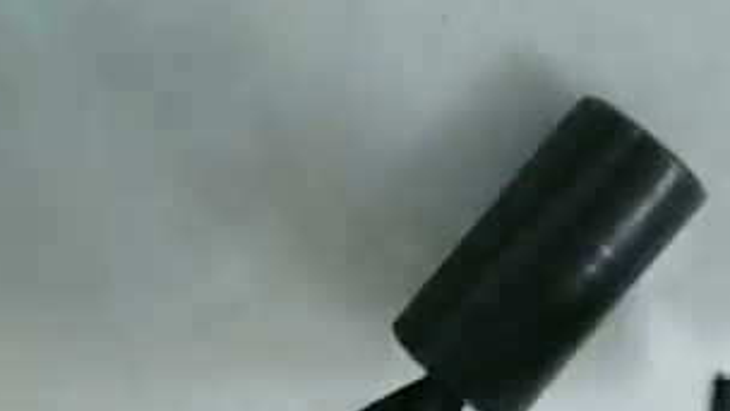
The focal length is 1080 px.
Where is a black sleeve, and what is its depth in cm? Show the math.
Pixel: (548, 258)
Endpoints: (442, 384), (652, 137)
Apparent size = √((652 − 442)² + (384 − 137)²) = 324 px
True size ≈ 3.4 cm
Depth = focal length × true size / apparent size = 1080 × 3.4 / 324 = 11.3 cm
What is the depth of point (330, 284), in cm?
12.4
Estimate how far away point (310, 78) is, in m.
0.118
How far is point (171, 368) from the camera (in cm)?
12.5
